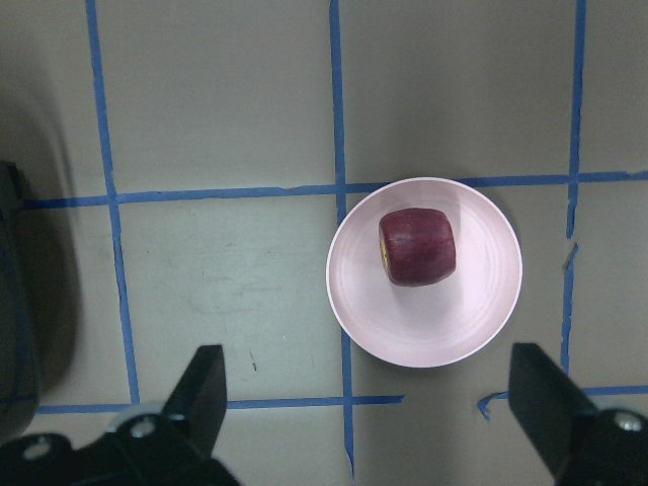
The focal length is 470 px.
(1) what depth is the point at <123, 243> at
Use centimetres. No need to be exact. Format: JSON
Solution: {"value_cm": 49}
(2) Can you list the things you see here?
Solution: There is a pale pink plate, a dark red rounded object, blue lines on a light surface, black gripper fingers and part of a dark object at the left edge.
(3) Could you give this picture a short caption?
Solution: Dark red object on a pink plate
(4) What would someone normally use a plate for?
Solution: A plate is normally used for holding or serving food.
